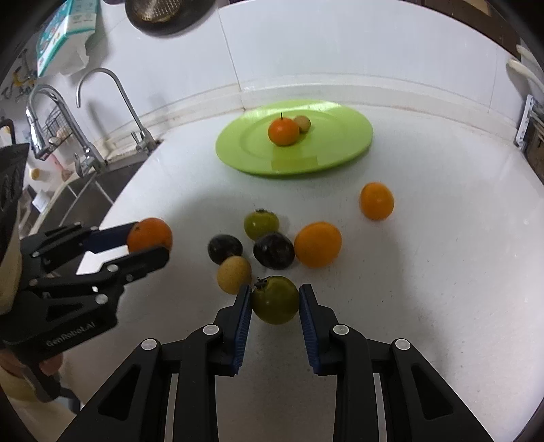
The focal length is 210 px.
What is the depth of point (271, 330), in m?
0.137
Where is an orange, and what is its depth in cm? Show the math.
Location: (318, 243)
Edge pixels: (294, 248), (341, 240)
Span in pixels = √((341 − 294)² + (248 − 240)²) = 48 px
True span ≈ 3.4 cm
Distance from the camera = focal length × true span ÷ span in pixels = 210 × 3.4 ÷ 48 = 14.9 cm
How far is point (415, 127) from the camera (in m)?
0.264
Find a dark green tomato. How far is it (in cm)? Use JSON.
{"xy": [274, 296], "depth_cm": 11.0}
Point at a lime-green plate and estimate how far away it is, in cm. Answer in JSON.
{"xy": [339, 135], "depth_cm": 25.2}
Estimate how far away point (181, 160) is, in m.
0.309
